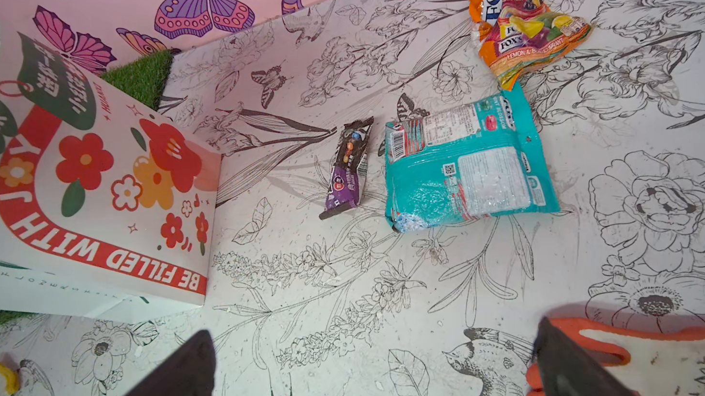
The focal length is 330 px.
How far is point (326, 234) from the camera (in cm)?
38.4
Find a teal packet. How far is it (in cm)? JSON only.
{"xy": [464, 156], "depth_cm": 33.4}
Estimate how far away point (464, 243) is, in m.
0.328
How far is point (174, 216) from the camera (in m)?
0.372
